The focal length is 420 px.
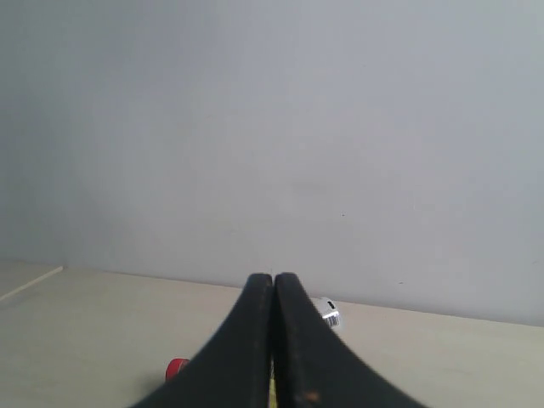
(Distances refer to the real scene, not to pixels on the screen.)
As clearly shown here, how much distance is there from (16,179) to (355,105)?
2.806 feet

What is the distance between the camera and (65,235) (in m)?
1.048

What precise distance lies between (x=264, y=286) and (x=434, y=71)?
23.74 inches

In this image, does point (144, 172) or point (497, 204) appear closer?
point (497, 204)

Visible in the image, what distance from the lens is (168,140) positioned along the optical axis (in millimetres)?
839

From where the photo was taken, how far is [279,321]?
0.095 meters

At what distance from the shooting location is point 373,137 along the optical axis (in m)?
0.685

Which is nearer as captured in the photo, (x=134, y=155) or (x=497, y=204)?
(x=497, y=204)

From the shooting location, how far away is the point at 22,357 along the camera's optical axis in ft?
2.352

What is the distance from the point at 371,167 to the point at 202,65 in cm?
35.2

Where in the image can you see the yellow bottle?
[273, 394]

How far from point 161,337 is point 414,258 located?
45.9cm

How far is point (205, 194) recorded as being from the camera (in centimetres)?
84.7

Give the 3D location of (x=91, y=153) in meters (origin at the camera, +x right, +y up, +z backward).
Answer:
(-0.393, 0.075, -0.926)

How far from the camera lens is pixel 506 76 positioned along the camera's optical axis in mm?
591

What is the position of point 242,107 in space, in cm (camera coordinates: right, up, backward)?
(-5.0, 14.4, -75.5)

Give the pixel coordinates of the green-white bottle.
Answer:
(325, 312)

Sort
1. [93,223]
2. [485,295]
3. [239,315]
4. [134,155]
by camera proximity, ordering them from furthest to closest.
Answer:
[93,223] > [134,155] > [485,295] > [239,315]

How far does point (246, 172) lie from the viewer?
0.796 m
